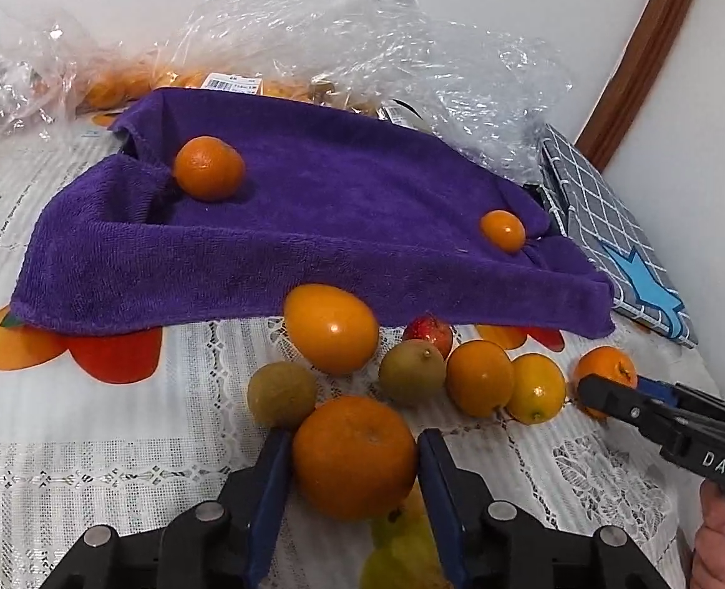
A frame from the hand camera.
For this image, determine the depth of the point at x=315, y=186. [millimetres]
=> 260 mm.
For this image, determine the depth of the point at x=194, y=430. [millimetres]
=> 115 mm.
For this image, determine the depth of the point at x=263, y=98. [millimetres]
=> 284 mm.
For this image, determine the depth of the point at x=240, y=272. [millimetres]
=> 147 mm.
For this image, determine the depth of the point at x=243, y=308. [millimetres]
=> 156 mm.
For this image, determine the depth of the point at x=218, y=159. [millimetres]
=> 188 mm.
